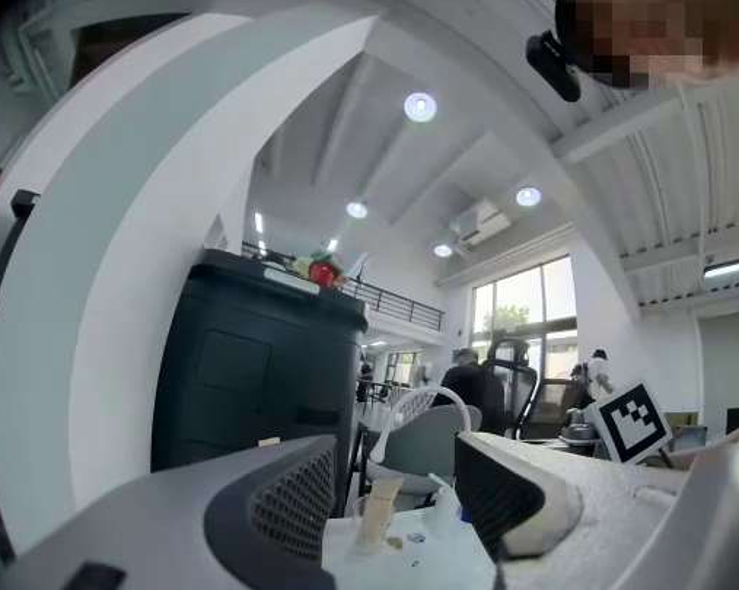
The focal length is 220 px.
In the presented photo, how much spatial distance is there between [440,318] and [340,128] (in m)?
6.230

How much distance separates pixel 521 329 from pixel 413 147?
206.18 inches

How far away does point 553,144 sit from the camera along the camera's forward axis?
1151 mm

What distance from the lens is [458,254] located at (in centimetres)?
648.5

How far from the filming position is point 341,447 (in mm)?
522

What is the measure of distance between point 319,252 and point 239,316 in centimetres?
25.2

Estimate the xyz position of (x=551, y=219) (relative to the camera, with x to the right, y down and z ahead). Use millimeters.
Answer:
(4197, -1943, 4081)

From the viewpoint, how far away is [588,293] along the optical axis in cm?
335.1

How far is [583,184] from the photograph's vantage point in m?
1.245

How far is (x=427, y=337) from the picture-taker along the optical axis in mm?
6864

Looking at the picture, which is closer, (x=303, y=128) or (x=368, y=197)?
(x=303, y=128)

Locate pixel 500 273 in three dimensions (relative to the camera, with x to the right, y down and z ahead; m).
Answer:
(3.854, -0.733, 5.840)

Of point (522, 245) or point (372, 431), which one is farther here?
point (522, 245)

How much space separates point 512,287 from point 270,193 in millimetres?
7190

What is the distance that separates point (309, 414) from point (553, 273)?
6.241 metres

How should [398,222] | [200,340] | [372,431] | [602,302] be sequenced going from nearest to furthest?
[200,340] → [372,431] → [602,302] → [398,222]

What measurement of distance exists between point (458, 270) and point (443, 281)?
1.992 feet

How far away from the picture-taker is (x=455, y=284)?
702.7 cm

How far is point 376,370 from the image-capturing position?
6717 millimetres

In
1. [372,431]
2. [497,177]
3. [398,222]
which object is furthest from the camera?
[398,222]

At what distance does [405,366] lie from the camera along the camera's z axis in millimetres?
6837

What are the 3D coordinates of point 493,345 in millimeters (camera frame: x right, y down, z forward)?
(698, 281, 1096)

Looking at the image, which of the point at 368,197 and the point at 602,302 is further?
the point at 368,197
